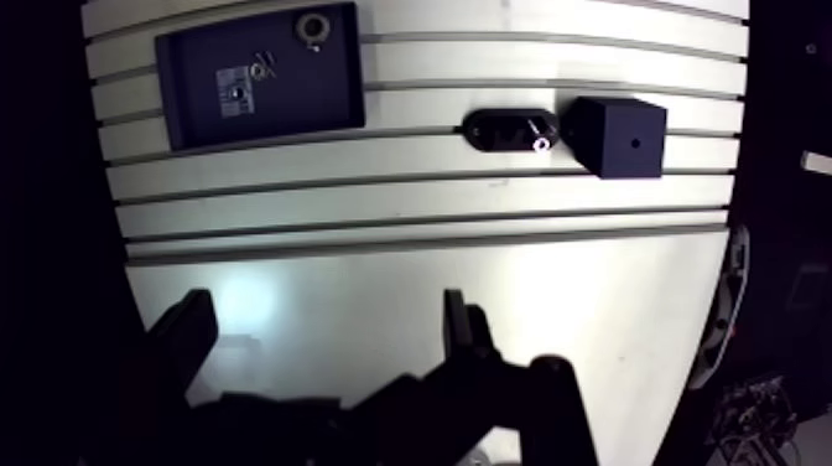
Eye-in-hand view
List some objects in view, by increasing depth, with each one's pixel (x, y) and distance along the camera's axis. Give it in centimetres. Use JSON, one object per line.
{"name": "metal ring", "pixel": [320, 37], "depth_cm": 42.2}
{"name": "dark blue box", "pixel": [614, 138], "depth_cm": 42.6}
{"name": "metal ring", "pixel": [258, 71], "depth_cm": 44.1}
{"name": "dark blue tray", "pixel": [209, 97], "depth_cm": 44.7}

